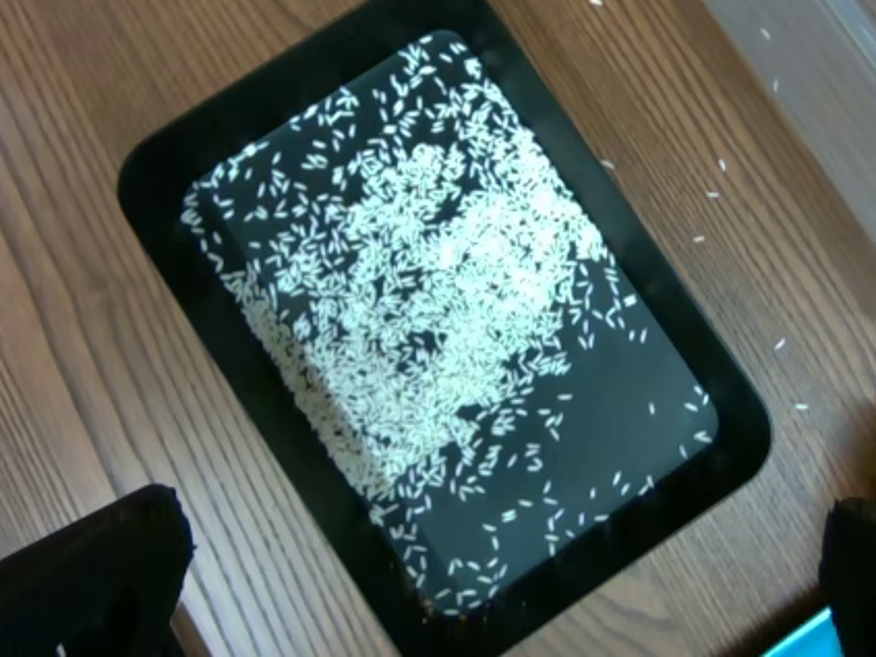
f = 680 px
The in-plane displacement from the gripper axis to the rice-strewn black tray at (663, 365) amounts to 7.6 cm to the right and 10.6 cm down.
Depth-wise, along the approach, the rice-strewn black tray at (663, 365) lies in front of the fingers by 20.5 cm.
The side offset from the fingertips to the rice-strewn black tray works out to 7.6 cm to the right.
